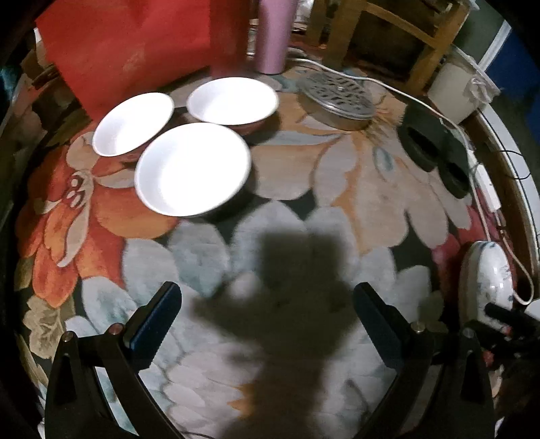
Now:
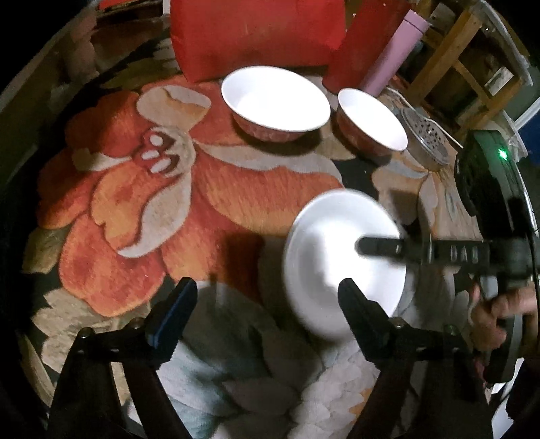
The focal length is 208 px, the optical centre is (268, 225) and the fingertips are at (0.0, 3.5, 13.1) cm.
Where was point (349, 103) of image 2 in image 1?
[200, 98]
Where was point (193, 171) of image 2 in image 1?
[91, 200]
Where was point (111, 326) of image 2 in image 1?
[57, 314]
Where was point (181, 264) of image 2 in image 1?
[84, 267]
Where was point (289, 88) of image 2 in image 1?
[141, 110]
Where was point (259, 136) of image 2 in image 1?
[128, 159]
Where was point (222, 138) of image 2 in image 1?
[110, 168]
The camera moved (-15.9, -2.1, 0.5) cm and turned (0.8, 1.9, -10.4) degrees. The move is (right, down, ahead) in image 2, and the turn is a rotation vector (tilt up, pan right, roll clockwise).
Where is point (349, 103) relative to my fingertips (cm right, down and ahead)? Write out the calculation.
Same point in image 1: (200, 98)
Lens distortion: too large to triangulate
Estimated depth ≈ 23.1 cm
Right of the camera ≈ 10.8 cm
Down from the camera ≈ -16.5 cm
Offset = (right, down, depth) − fingertips = (10.8, -16.5, 23.1) − (0.0, 3.5, 13.1) = (10.8, -20.0, 10.0) cm
Between the fingers? no
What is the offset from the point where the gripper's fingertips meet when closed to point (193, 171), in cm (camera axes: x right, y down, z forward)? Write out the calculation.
Same point in image 1: (91, 200)
Lens distortion: too large to triangulate
Estimated depth ≈ 18.5 cm
Right of the camera ≈ -7.2 cm
Down from the camera ≈ -5.1 cm
Offset = (right, down, depth) − fingertips = (-7.2, -5.1, 18.5) − (0.0, 3.5, 13.1) = (-7.2, -8.6, 5.4) cm
Between the fingers? no
